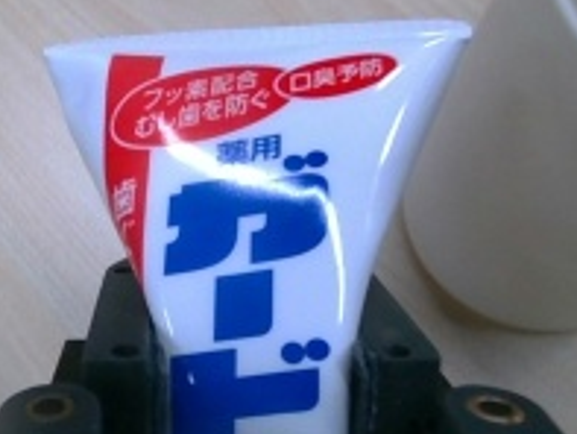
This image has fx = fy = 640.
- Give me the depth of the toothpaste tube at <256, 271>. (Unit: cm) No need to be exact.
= 8
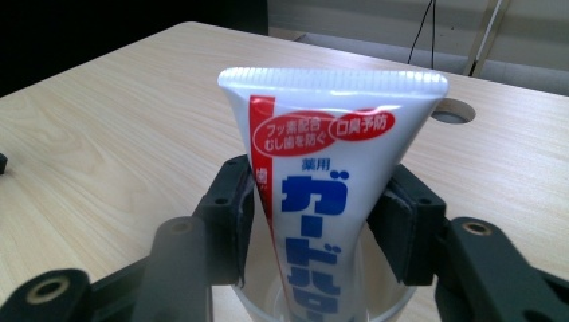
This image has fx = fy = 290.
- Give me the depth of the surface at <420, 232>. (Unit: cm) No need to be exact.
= 7
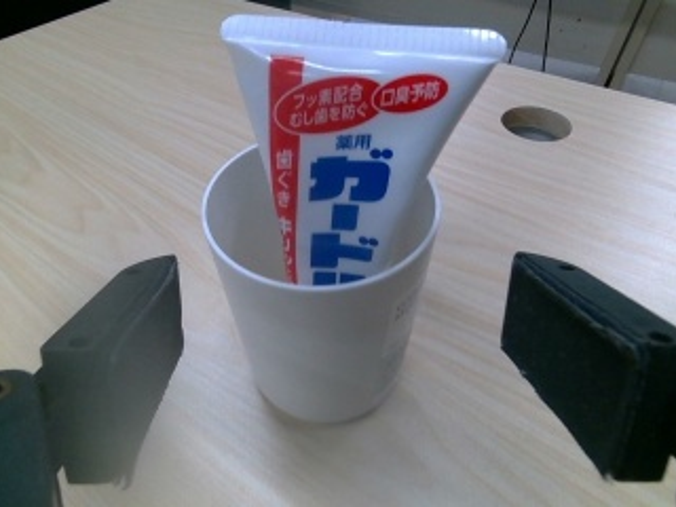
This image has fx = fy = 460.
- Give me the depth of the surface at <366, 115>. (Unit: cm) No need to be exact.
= 11
